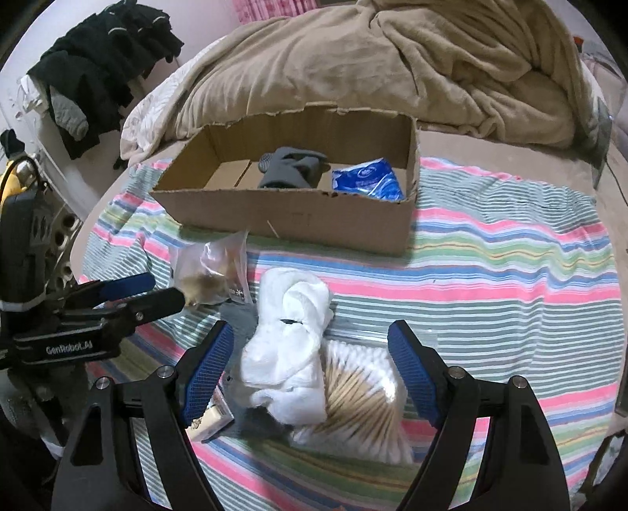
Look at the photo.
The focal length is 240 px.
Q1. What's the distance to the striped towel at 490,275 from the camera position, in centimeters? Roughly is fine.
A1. It's about 15 centimeters away.

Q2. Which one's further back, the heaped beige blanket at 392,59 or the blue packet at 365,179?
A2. The heaped beige blanket is further away.

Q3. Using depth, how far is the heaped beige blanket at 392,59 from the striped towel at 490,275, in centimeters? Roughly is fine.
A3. Straight line: 36 centimeters.

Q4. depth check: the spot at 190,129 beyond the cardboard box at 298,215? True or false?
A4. True.

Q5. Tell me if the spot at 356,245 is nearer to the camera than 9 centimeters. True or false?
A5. False.

